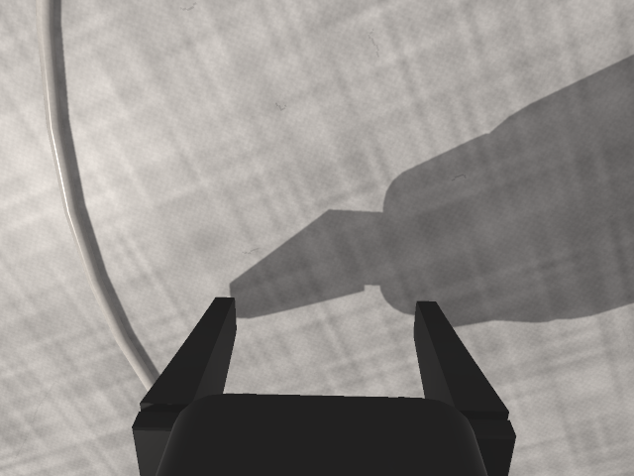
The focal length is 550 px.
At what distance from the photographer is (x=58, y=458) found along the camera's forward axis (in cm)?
23.4

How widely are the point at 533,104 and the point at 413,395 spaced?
0.364ft

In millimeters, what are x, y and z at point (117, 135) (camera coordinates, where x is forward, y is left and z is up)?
(172, 62, 32)

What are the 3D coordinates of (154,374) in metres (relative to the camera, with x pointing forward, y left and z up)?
(0.211, 0.062, -0.052)

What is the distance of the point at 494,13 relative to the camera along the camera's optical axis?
150mm

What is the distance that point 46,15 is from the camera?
6.06 inches

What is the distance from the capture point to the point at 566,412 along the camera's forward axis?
20.5 centimetres

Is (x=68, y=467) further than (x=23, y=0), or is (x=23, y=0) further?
(x=68, y=467)

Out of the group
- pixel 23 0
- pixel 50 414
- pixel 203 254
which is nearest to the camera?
pixel 23 0

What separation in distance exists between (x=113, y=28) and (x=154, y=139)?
0.03 m

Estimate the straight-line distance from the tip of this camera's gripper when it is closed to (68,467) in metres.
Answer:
0.14

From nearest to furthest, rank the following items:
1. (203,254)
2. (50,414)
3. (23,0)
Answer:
(23,0), (203,254), (50,414)

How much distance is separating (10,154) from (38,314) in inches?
2.40

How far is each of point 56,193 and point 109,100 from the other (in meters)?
0.04

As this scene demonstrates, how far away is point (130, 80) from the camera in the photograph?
164 mm

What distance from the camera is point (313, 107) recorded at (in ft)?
0.54

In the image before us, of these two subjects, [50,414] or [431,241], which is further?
[50,414]

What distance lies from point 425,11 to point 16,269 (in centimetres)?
16.0

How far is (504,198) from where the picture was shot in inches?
6.76

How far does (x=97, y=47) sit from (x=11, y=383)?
0.454 feet

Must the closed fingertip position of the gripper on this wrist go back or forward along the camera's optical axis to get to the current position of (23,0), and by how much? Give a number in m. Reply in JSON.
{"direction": "back", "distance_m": 0.034}

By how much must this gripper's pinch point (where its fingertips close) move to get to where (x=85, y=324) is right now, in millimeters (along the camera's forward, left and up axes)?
(13, 88, -5)

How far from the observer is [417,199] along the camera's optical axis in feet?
0.57

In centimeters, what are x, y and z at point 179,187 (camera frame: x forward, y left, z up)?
(17.8, 4.4, 1.6)

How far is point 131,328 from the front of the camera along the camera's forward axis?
20.3 centimetres

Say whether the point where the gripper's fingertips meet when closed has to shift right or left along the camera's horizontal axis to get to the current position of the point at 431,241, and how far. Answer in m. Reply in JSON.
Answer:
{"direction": "right", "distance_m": 0.034}
